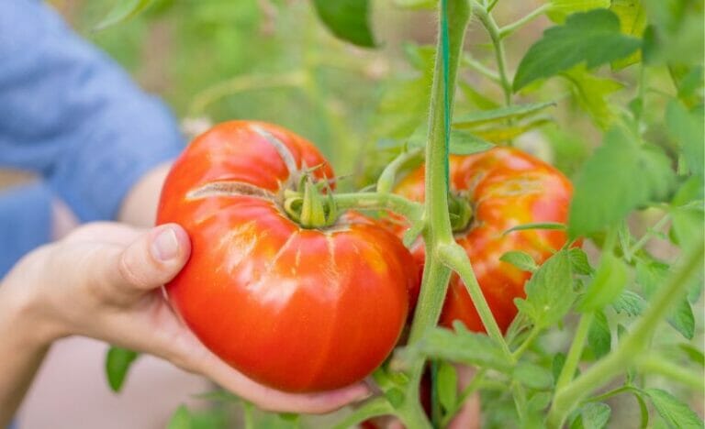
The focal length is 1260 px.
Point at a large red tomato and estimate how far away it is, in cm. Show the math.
Position in the image: (279, 264)
Edges: (191, 143), (363, 376)
Apparent size = √((363 − 191)² + (376 − 143)²) = 290 px
True size ≈ 12.1 cm
Depth = focal length × true size ÷ apparent size = 1260 × 12.1 ÷ 290 = 52.6 cm
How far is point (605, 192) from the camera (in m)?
0.400
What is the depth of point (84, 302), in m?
0.628
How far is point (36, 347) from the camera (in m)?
0.706
